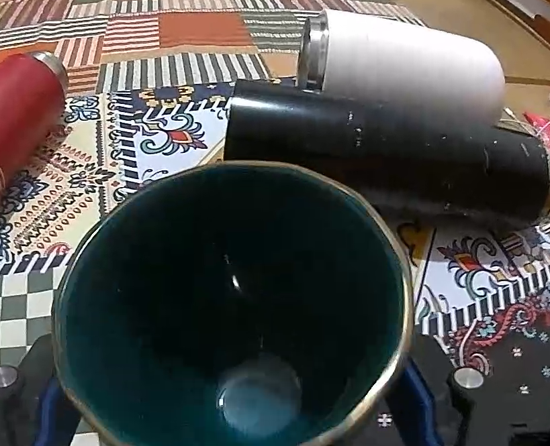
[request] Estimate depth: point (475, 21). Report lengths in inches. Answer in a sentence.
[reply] Point (475, 21) sits 42.1 inches from the camera.
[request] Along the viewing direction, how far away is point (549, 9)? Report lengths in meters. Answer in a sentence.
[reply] Point (549, 9) appears at a camera distance of 1.078 meters.
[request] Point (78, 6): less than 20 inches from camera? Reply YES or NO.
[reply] NO
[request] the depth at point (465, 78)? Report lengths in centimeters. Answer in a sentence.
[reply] Measured from the camera, point (465, 78) is 22.9 centimeters away.
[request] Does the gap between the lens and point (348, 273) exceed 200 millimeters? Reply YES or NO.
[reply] NO
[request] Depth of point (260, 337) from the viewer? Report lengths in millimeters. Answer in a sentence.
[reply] Relative to the camera, point (260, 337) sits at a depth of 131 millimeters.
